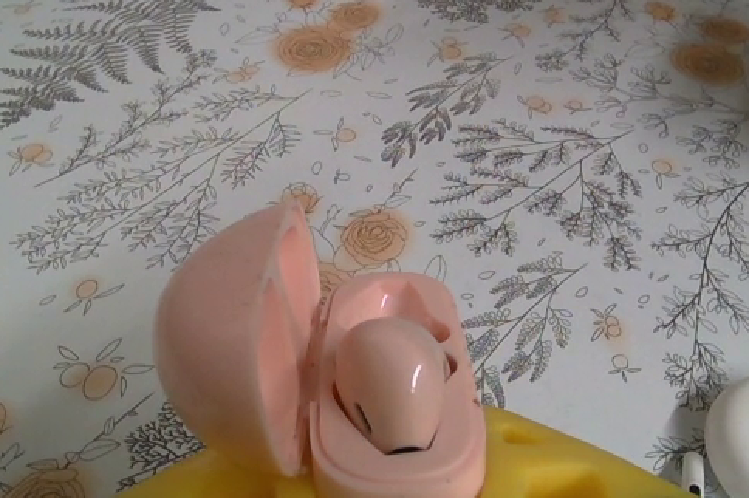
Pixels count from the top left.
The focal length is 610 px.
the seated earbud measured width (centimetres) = 1.2
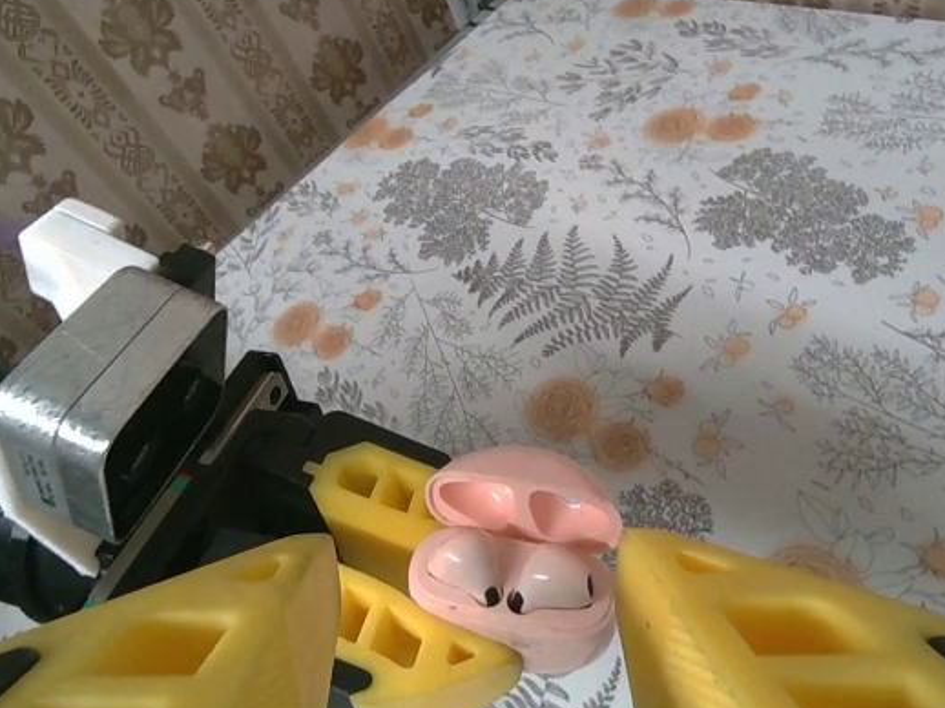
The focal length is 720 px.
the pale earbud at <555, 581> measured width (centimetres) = 1.6
